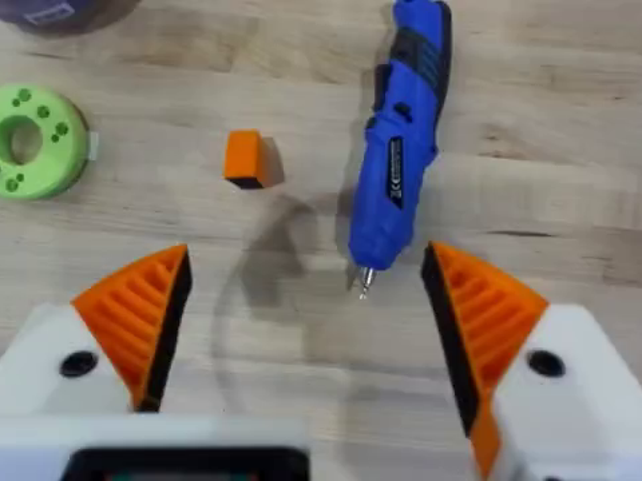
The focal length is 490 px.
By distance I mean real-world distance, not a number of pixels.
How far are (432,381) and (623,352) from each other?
0.15 m

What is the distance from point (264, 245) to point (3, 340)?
22.4 cm

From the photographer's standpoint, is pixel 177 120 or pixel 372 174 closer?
pixel 372 174

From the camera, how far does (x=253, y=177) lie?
1.023 ft

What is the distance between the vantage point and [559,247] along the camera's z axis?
0.40 meters

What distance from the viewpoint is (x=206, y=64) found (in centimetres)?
38.4

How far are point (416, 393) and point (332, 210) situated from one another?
16.1 centimetres

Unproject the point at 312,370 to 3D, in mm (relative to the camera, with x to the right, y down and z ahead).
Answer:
(-7, 104, 393)

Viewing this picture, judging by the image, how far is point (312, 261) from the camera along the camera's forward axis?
0.39m

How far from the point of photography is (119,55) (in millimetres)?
381

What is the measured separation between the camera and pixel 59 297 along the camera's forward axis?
38.6 cm

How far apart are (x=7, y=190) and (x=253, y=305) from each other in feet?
0.68

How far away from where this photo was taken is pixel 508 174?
395 millimetres

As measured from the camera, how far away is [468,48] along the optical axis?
39.1cm

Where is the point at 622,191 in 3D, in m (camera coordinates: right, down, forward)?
(0.239, -0.039, 0.399)

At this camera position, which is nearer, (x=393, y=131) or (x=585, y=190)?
(x=393, y=131)

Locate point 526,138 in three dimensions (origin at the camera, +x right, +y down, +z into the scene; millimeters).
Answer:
(163, -82, 395)

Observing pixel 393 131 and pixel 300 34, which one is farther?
pixel 300 34

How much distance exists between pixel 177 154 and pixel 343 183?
0.13 meters

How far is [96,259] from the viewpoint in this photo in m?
0.38

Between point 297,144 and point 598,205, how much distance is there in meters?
0.24
